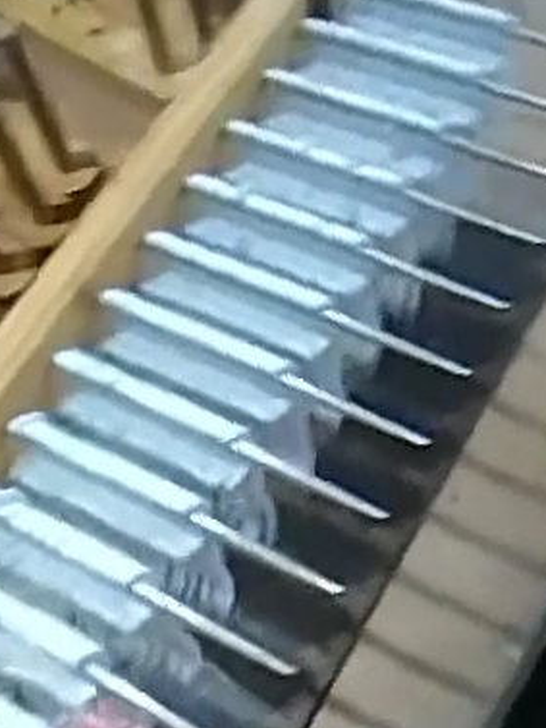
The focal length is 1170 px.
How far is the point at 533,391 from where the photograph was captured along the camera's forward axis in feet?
1.722

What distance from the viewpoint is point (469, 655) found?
1.565ft

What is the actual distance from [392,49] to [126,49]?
0.653 feet

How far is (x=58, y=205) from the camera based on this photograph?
22.73 inches

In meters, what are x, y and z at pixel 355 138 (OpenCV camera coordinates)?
(0.032, -0.087, 0.453)

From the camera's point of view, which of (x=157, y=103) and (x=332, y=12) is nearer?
(x=332, y=12)

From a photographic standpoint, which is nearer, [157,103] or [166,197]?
[166,197]

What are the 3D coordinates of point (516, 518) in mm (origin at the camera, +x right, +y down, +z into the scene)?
(107, 68, 504)

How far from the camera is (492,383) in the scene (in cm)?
53.5

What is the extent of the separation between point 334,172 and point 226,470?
125 mm

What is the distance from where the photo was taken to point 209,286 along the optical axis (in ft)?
1.425

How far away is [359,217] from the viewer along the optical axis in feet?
1.463

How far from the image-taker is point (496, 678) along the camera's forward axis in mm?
471

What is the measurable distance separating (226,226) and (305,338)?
58 millimetres

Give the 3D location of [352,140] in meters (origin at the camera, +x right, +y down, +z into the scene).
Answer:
(0.031, -0.086, 0.452)

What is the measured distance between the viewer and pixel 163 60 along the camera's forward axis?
0.611 metres

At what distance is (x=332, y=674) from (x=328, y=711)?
0.048ft

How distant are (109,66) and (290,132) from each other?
198 mm

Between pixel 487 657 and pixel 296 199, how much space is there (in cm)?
20.4

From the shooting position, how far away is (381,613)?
0.484m
